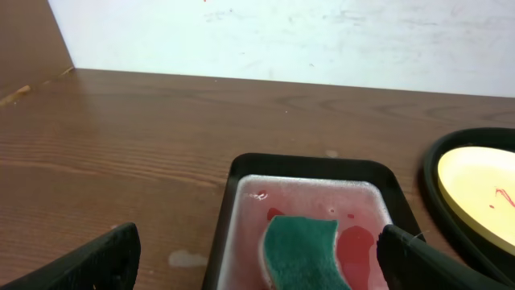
Is the sponge near (304, 251) positioned less than 10 centimetres from the arm's fingertips? Answer: No.
